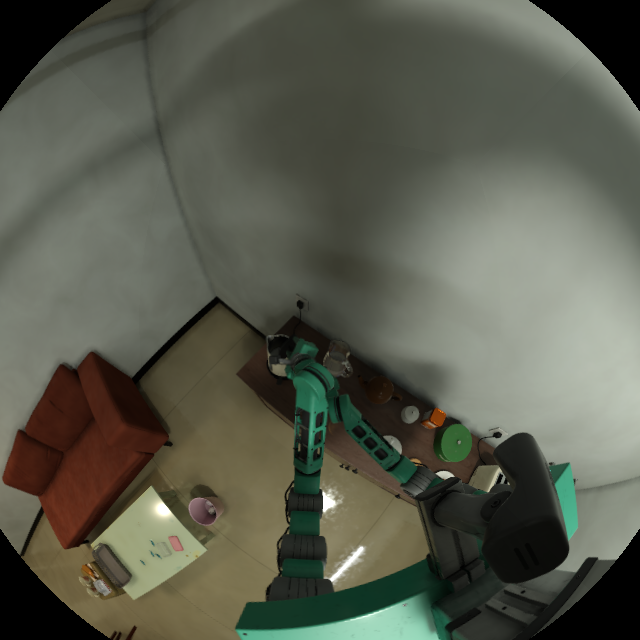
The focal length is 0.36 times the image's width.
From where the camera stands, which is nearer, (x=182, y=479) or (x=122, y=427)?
(x=122, y=427)

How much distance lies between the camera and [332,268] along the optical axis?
34.44 inches

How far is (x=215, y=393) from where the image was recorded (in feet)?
6.01

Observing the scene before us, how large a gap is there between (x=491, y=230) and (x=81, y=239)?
6.378 ft

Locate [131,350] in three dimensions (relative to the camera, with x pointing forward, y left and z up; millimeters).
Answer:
(1587, 1712, -277)

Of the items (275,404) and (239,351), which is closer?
(275,404)

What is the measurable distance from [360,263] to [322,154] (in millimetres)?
382

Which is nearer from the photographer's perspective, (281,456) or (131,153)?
(131,153)

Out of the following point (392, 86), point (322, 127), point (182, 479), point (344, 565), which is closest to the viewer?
point (392, 86)

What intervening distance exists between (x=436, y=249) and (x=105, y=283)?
1.93 meters

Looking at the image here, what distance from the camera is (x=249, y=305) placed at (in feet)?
5.87

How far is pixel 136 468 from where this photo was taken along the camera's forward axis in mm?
1155

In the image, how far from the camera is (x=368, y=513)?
53.09 inches

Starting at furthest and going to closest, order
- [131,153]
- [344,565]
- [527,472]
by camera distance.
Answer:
[344,565] > [131,153] > [527,472]

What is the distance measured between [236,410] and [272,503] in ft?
2.77

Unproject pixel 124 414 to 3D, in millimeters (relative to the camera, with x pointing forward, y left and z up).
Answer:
(1026, 1275, -616)

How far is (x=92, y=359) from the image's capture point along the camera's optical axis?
44.14 inches

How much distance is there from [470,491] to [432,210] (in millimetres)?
753

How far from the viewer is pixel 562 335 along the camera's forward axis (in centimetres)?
39.0

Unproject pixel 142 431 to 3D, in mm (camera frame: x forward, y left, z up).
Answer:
(1109, 1211, -760)

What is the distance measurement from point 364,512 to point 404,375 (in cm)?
128.8

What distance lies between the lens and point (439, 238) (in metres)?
0.52

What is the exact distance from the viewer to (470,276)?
1.720ft
